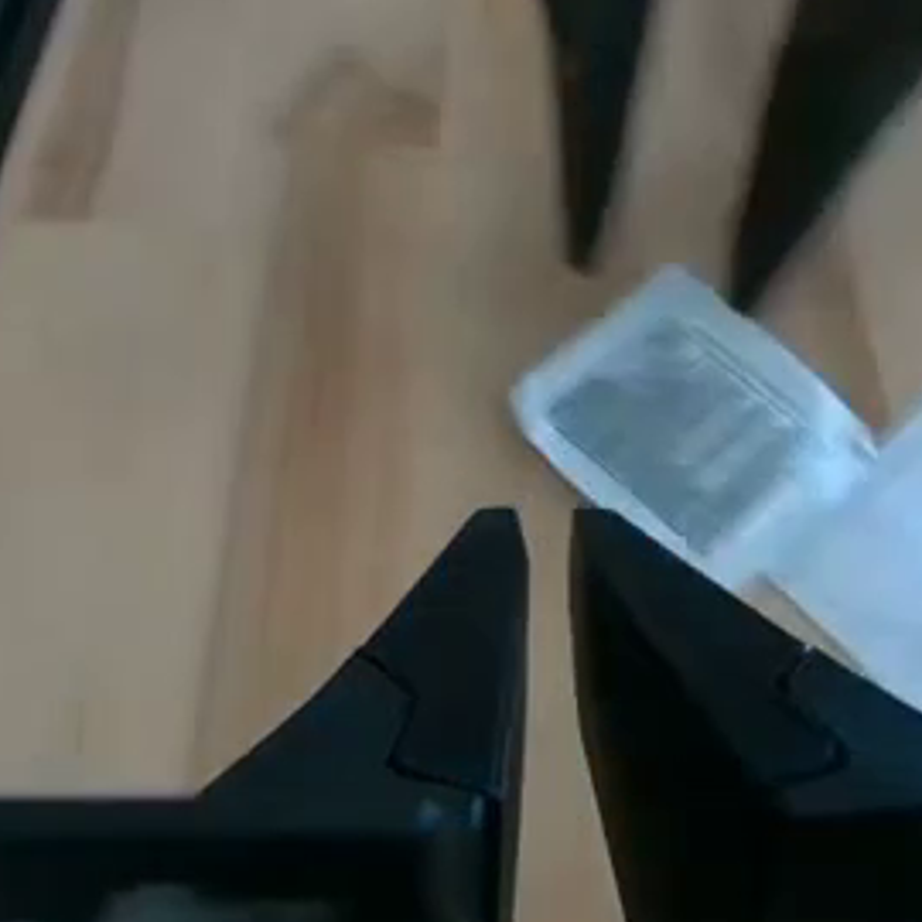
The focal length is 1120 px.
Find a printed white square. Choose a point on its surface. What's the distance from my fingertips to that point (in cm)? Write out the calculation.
Where the fingertips would meet: at (572, 572), depth ≈ 10.9 cm
Printed white square: at (691, 421), depth ≈ 20.9 cm
Ahead = object depth − fingertip depth = 20.9 − 10.9 = 10.0 cm
Right of the fingertips ≈ 3.2 cm
Down from the fingertips ≈ -1.1 cm
Total distance = √(ahead² + right² + down²) = √(10.0² + 3.2² + (-1.1)²) = 10.6 cm
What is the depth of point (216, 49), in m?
0.27
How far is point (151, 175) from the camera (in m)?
0.24
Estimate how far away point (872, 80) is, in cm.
18.7
